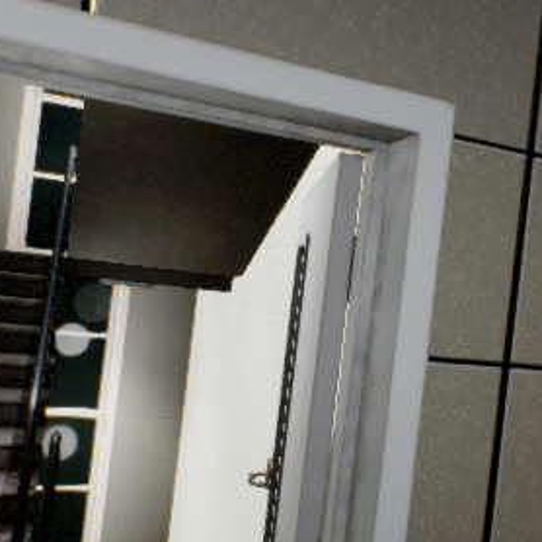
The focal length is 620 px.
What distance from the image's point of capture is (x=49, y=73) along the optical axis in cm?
124

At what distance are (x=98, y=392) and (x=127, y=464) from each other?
902 millimetres

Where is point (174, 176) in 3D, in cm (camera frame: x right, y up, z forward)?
(-66, 65, 438)

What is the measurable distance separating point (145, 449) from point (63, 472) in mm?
948

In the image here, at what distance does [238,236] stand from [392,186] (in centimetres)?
371

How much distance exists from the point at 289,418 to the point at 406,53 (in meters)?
1.20

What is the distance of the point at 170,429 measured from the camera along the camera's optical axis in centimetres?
742

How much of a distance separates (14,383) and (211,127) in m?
2.08

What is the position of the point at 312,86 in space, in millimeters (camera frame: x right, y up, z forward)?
(87, 370, 1261)

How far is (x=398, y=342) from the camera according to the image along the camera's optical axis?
1.33 metres

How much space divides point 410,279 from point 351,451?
43 centimetres

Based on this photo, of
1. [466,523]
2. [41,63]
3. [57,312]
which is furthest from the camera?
[57,312]

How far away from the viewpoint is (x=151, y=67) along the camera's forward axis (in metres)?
1.17

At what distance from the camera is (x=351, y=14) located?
4.27 feet

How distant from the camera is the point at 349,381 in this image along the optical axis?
1.44m

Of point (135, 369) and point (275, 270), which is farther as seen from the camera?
point (135, 369)

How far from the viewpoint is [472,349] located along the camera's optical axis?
4.62 ft

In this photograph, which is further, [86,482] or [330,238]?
[86,482]

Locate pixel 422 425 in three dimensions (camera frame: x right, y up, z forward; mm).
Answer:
(339, -347, 1371)

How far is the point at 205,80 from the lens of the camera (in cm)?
120

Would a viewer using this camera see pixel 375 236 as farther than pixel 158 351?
No

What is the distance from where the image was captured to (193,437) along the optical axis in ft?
22.2

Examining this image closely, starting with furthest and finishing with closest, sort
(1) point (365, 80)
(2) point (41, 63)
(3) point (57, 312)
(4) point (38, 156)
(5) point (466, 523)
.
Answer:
1. (4) point (38, 156)
2. (3) point (57, 312)
3. (5) point (466, 523)
4. (1) point (365, 80)
5. (2) point (41, 63)
